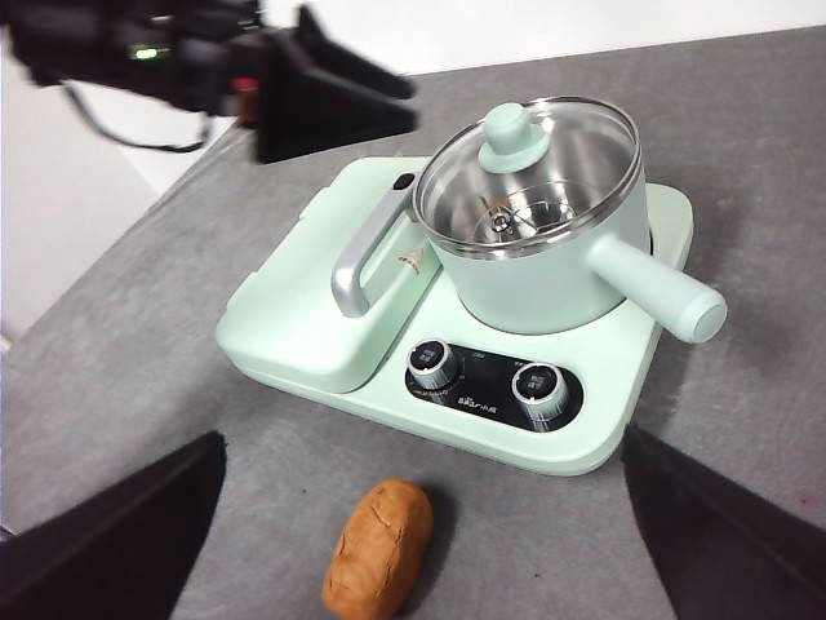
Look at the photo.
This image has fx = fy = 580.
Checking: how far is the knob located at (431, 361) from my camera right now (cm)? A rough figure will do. About 41 centimetres.
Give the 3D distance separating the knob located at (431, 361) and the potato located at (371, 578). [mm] Just about 144 millimetres.
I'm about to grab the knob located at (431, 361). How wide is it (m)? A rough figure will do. Roughly 0.03 metres.
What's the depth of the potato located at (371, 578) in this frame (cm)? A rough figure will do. Close to 36 centimetres.
